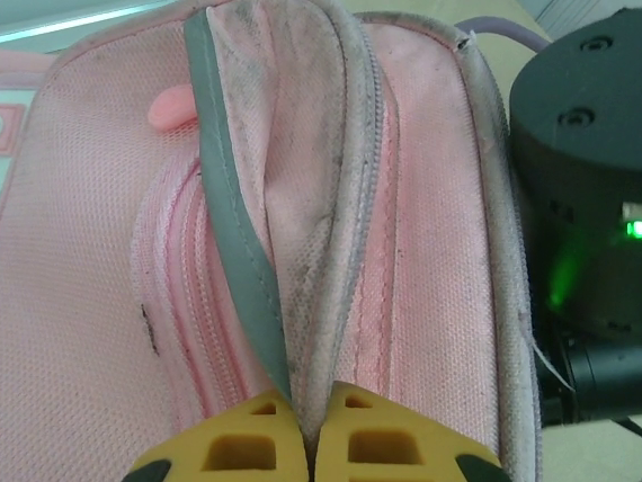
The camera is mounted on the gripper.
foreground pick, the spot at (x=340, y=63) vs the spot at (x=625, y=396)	spot at (x=340, y=63)
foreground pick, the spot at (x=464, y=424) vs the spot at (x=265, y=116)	spot at (x=464, y=424)
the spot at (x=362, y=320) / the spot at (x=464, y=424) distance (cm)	3.1
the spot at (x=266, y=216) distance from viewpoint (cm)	10.2
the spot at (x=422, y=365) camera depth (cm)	10.1
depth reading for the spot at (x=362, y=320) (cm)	10.6
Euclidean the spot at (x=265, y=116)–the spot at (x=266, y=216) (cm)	3.1
